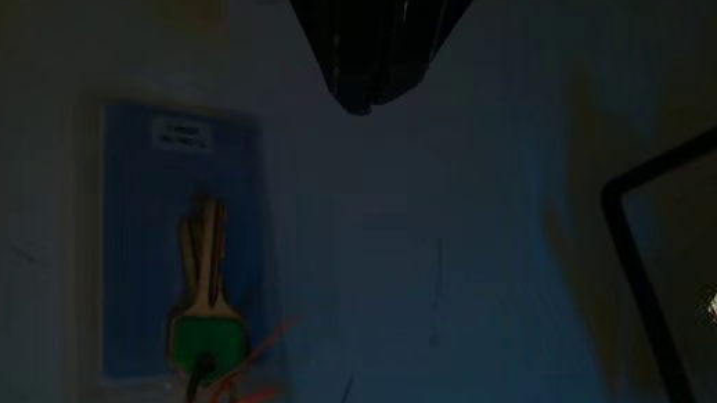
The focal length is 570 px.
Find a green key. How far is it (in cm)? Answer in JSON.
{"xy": [209, 330], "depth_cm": 15.8}
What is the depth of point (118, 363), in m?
0.153
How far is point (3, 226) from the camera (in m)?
0.152
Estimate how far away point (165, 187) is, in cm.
17.4
